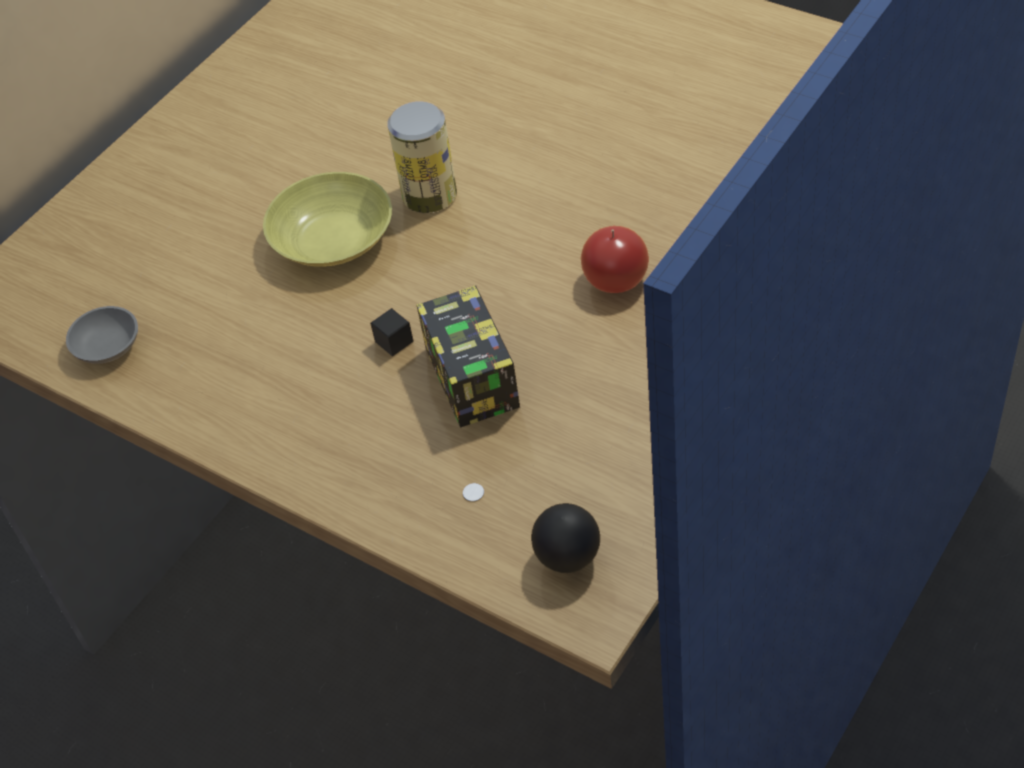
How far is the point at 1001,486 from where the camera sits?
2.459 metres

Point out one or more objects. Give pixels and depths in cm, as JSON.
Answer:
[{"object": "block", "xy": [392, 332], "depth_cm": 170.0}]

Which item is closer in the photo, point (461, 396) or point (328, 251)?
point (461, 396)

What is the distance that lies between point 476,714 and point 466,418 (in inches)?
31.06

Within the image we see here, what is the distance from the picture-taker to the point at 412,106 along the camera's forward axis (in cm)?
180.2

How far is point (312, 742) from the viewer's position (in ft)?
7.512

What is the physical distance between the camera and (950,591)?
234.8cm

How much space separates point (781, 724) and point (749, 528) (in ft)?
1.746

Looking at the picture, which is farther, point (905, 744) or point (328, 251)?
point (905, 744)

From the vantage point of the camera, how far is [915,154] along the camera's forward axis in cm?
136.6

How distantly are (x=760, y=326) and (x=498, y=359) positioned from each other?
0.486 metres

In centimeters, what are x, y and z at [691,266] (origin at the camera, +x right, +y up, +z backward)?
(11.3, 7.4, -99.4)

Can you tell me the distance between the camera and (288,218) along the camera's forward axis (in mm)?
1859

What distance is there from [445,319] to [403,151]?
245mm

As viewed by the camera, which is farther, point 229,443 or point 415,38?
point 415,38

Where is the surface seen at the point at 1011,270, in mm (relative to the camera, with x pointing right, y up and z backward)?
(631, 143, -1990)

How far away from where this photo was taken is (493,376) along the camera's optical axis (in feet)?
5.277

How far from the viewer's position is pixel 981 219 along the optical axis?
1.711 metres
